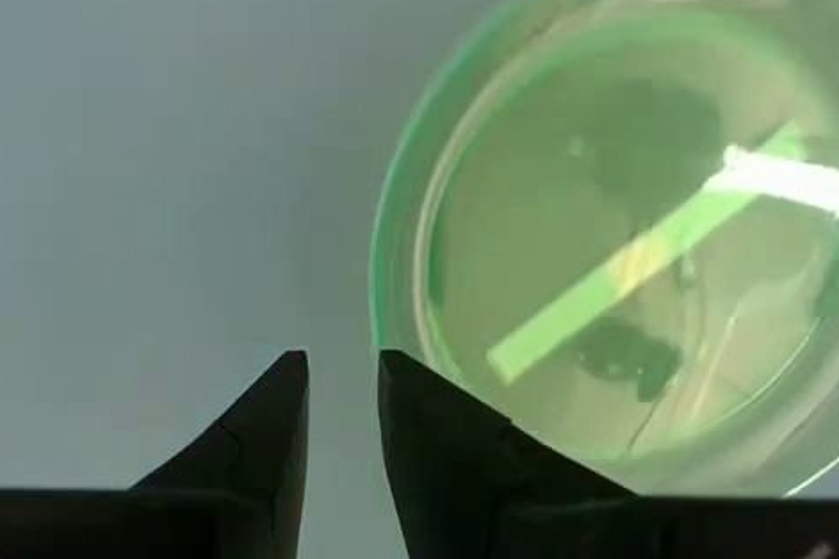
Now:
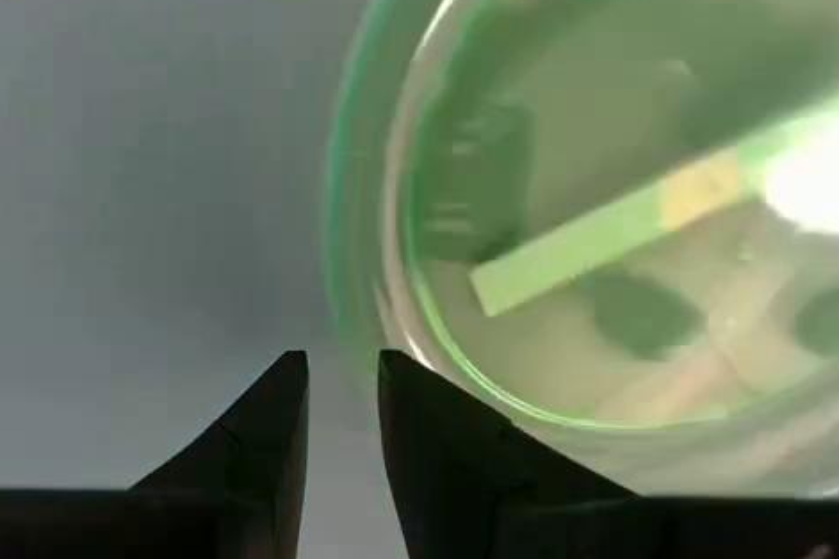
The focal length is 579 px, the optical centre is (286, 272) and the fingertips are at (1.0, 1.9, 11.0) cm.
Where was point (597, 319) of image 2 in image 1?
[594, 370]
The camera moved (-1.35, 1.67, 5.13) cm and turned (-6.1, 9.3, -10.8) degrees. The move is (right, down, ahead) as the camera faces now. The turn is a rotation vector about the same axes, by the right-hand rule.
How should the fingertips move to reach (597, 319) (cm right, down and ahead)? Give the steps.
Match in image 1: (594, 370)
Lens distortion: small
Without the rotation = (594, 370) rotated by (6.1, -9.3, 10.8) degrees = (463, 346)
Parallax in x = 463 - 597 = -134 px
Pixels from centre = 463 - 286 = 177 px
Depth = (focal length × move right - pixels from centre × move ahead) / parallax = (579 × (-1.35) - 177 × 5.13) / (-134) = (-781.65 - 908.01) / (-134) = -1689.66 / (-134) = 12.6 cm
Right of the camera = (x - centre x) × depth / focal length = (597 - 286) × 12.6 / 579 = 6.8 cm
Down from the camera = (y - centre y) × depth / focal length = (319 - 272) × 12.6 / 579 = 1.0 cm
From the fingertips = (right, down, depth) - fingertips = (6.8, 1.0, 12.6) - (1.0, 1.9, 11.0) = (5.8, -0.9, 1.6) cm
Between the fingers? no
